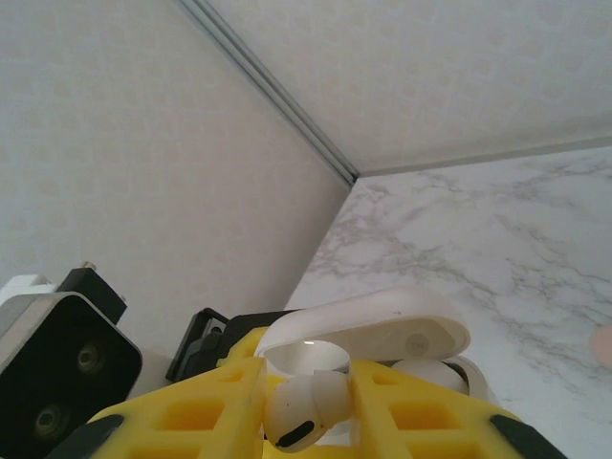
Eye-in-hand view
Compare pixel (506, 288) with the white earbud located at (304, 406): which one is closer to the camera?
The white earbud located at (304, 406)
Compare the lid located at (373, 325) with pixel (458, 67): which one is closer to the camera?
The lid located at (373, 325)
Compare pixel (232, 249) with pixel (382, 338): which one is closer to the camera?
Pixel (382, 338)
